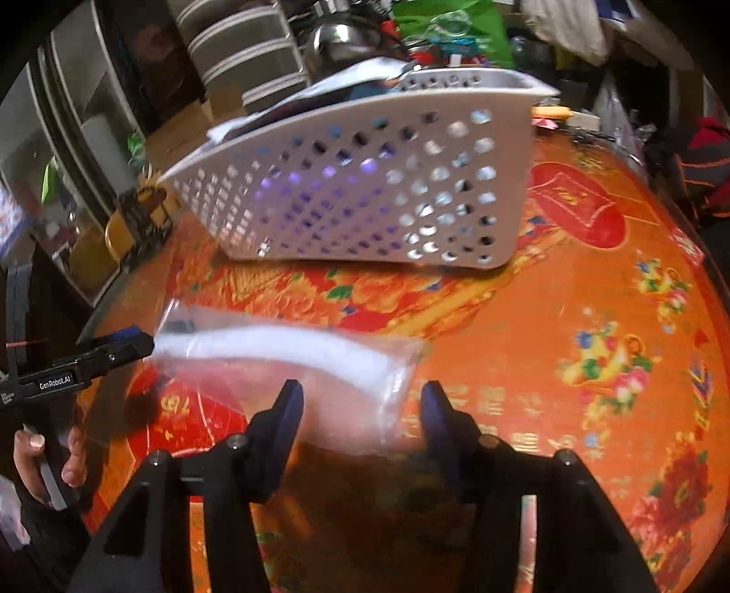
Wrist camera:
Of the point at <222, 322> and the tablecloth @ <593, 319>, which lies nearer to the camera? The tablecloth @ <593, 319>
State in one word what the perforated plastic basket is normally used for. Storage
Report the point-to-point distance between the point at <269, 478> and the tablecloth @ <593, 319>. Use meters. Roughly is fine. Approximately 0.19 metres
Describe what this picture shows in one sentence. A black two-fingered gripper reaches over a table with an orange floral covering, where a clear plastic bag holding something white lies in front of a pale perforated plastic basket, while a hand holds another device at the left.
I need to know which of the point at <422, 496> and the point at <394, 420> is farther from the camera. The point at <394, 420>
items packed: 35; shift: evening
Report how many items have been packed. 35 items
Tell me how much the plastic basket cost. Can't tell from the photo.
